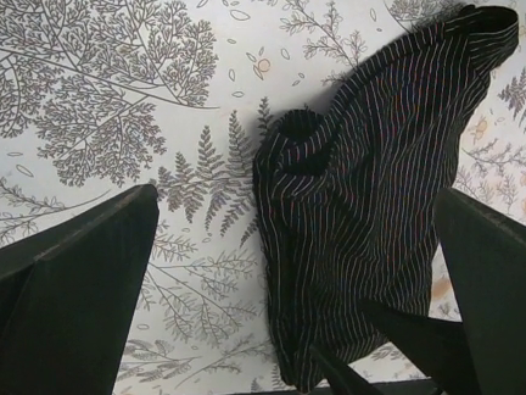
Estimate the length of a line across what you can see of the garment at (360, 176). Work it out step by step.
True size ~ 26.6 cm
Edges: (291, 385), (408, 34)
Size in the image = sqrt((408 - 291)**2 + (385 - 34)**2) = 370 px
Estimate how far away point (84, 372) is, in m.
0.101
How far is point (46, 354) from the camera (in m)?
0.086
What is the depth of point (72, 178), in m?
0.237
